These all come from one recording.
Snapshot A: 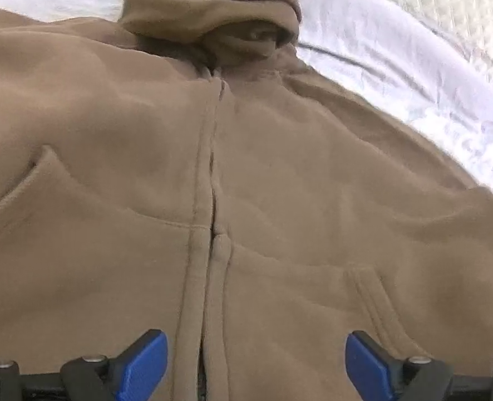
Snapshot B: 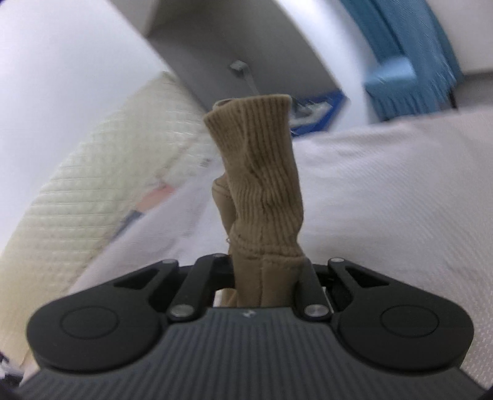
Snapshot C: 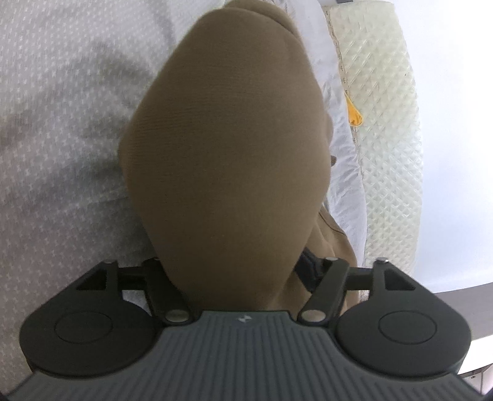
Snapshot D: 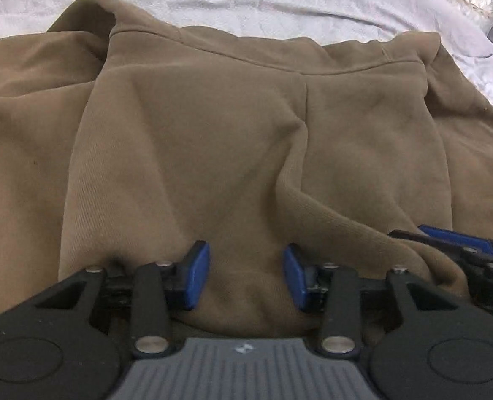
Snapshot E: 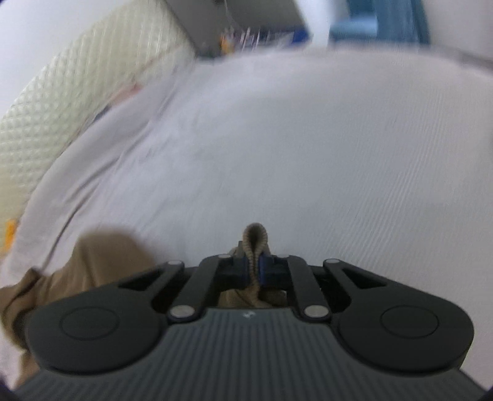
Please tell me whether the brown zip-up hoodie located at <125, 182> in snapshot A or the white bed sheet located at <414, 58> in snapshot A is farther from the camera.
Looks like the white bed sheet.

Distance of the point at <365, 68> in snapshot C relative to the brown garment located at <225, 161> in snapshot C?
About 1101 millimetres.

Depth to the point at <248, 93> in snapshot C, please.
Close to 69 millimetres.

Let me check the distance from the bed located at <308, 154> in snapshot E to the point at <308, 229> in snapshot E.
Roughly 109 millimetres in a straight line.

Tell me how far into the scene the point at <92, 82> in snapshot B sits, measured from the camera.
Approximately 817 millimetres.

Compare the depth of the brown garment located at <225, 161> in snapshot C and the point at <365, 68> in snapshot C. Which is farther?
The point at <365, 68> in snapshot C is deeper.

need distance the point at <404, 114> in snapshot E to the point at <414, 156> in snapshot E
Around 82 millimetres, point to point.

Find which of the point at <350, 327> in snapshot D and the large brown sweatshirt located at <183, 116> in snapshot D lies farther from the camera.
The large brown sweatshirt located at <183, 116> in snapshot D is farther.

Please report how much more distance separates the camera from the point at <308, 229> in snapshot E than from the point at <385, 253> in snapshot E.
It's 52 millimetres farther away.

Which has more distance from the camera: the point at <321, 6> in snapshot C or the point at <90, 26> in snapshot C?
The point at <321, 6> in snapshot C is further away.

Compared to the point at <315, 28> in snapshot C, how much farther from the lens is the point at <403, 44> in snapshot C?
150 millimetres behind.

